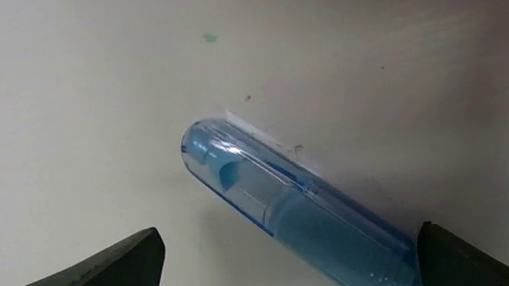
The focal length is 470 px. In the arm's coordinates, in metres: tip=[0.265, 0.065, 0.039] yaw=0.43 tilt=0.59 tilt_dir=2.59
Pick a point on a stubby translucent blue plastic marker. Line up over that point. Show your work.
Stubby translucent blue plastic marker: pixel (321, 224)
Spot straight below the gripper: (291, 233)
Gap right in the image ≈ 0.010 m
Gap up in the image ≈ 0.004 m
Image right, in the arm's axes = (cos(yaw), sin(yaw)) = (cos(0.43), sin(0.43)) = (0.909, 0.417)
Image up, in the arm's axes = (-sin(yaw), cos(yaw)) = (-0.417, 0.909)
Move = gap right · image right + gap up · image up = 0.010 · (0.909, 0.417) + 0.004 · (-0.417, 0.909) = (0.007, 0.008) m
Target = tip + move = (0.265, 0.065) + (0.007, 0.008) = (0.272, 0.073) m
Length of the move = √(0.007² + 0.008²) = 0.011 m
Lined up already (within 0.02 m)? 0.011 < 0.02, so yes
